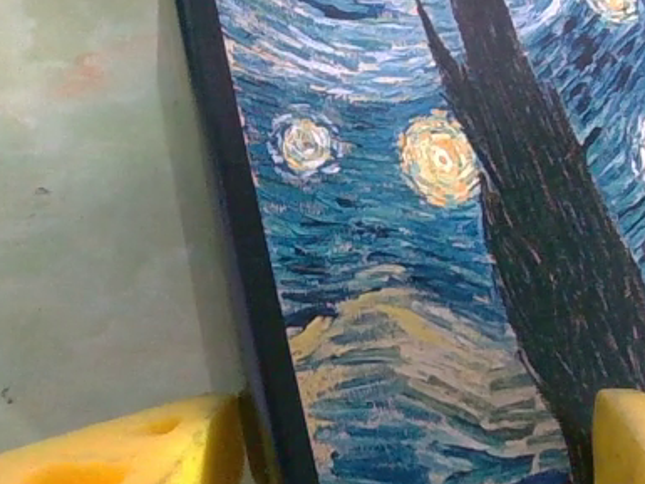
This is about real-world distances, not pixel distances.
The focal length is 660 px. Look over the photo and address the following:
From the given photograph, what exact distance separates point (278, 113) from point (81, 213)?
9.3 cm

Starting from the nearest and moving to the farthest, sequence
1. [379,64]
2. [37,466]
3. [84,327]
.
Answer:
[37,466], [379,64], [84,327]

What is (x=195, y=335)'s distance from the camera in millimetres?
168

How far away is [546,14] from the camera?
0.359 feet

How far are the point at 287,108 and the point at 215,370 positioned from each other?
0.090m

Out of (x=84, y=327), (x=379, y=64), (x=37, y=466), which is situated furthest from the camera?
(x=84, y=327)

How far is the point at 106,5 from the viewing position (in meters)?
0.187

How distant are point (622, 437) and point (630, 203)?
0.133ft

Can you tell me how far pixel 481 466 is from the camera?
8.7cm

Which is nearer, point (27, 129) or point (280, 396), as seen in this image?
point (280, 396)

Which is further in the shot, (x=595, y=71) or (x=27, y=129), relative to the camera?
(x=27, y=129)

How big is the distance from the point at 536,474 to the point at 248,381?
0.040 m

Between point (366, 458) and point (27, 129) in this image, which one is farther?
point (27, 129)

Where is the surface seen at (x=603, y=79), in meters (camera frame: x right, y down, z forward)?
(0.049, -0.028, 0.108)

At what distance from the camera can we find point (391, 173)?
0.313 feet

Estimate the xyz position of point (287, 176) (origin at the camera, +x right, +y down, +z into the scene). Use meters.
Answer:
(-0.005, -0.009, 0.092)

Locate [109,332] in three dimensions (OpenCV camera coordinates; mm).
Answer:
(-49, 21, 164)

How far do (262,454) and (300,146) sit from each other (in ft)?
0.134

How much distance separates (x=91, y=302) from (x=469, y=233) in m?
0.104

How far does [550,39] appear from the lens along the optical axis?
10.8 cm

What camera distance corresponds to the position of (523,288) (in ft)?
0.310

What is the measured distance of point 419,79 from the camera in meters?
0.101

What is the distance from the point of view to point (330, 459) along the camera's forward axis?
0.084 m
